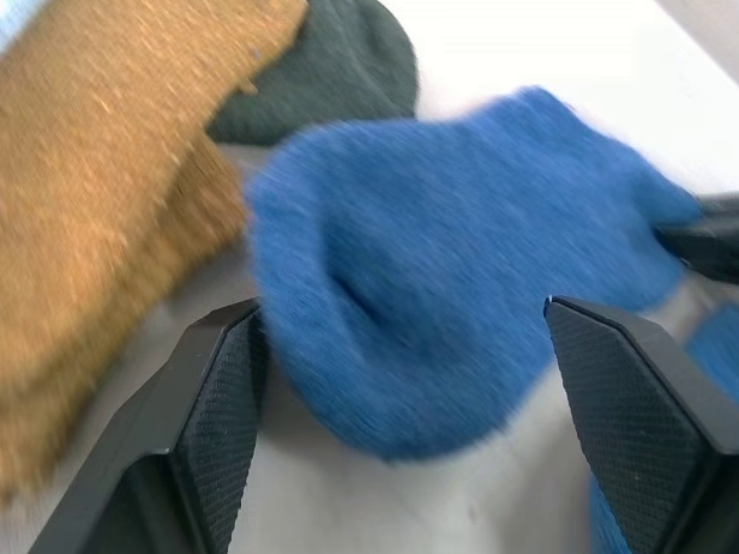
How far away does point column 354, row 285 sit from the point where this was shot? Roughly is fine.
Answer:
Approximately 10 centimetres.
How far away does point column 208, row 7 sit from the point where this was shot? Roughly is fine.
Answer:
Approximately 12 centimetres.
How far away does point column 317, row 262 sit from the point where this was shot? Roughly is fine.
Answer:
Approximately 9 centimetres.
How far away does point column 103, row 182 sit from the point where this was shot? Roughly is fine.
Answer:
Approximately 9 centimetres.
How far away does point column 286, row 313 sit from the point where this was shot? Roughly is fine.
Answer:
Approximately 8 centimetres.
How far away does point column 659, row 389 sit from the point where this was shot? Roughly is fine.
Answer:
Approximately 7 centimetres.
